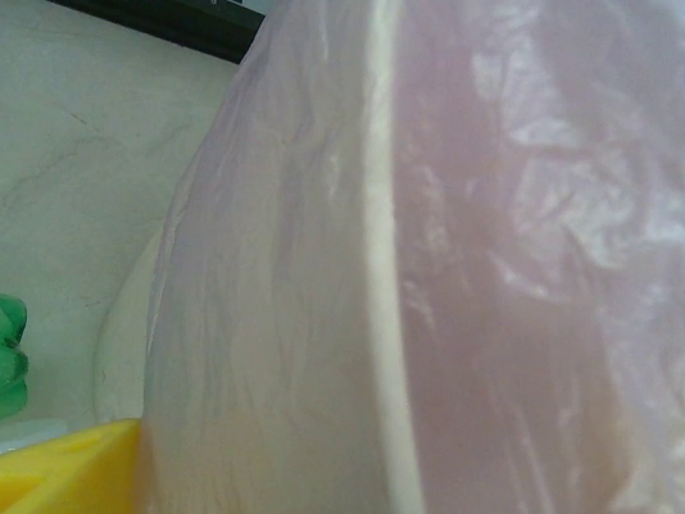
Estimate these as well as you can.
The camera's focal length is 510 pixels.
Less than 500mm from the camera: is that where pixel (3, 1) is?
Yes.
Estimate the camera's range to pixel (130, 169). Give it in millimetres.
Roughly 324mm from the viewpoint.
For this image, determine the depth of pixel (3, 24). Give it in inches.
It's roughly 11.9in from the lens.
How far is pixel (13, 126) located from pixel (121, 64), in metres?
0.079m
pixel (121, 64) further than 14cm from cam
Yes.
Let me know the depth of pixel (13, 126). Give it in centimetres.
Its depth is about 29.3cm.
